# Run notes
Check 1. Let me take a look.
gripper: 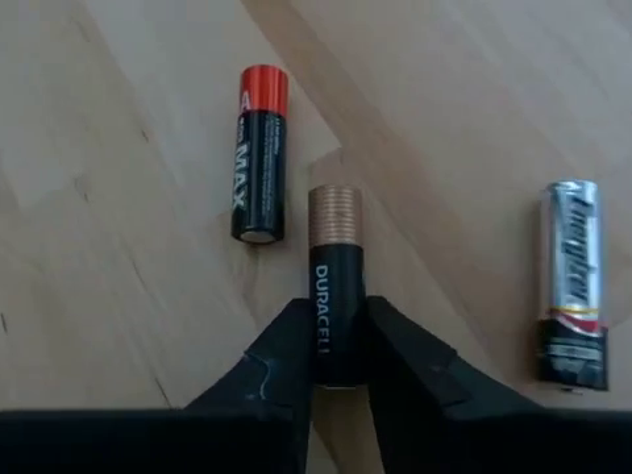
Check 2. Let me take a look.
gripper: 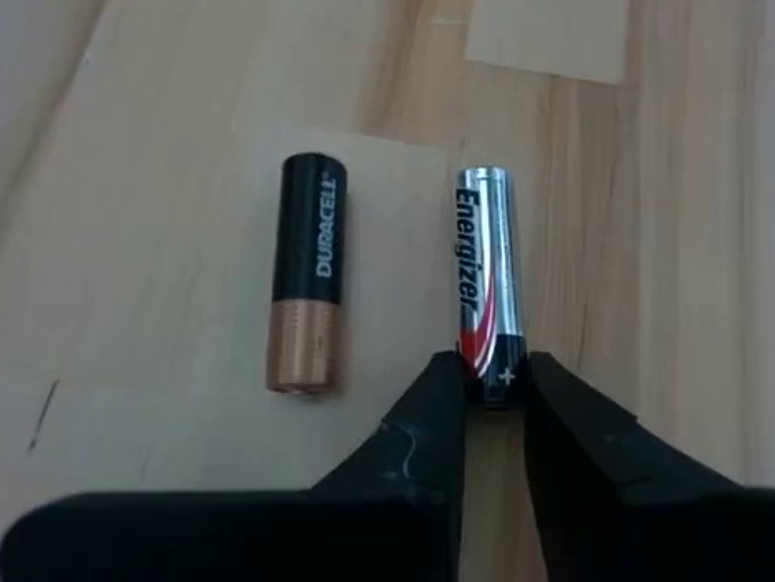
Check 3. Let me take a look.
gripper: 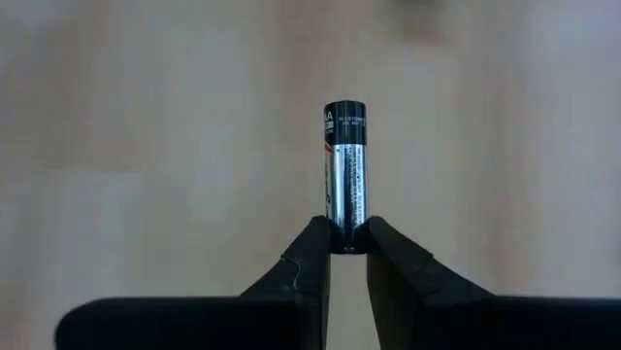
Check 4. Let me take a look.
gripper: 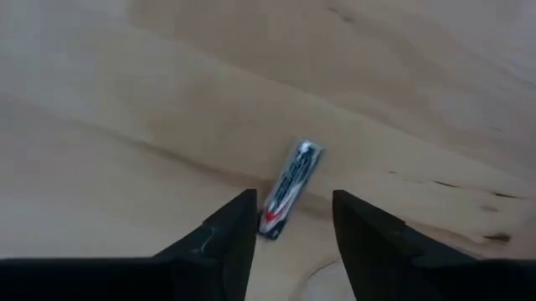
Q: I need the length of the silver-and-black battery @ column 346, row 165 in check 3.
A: About 5 centimeters
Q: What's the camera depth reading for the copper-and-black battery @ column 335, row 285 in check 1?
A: About 10 centimeters
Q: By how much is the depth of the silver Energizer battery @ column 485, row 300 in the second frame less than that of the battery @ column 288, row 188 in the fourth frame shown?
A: 3 centimeters
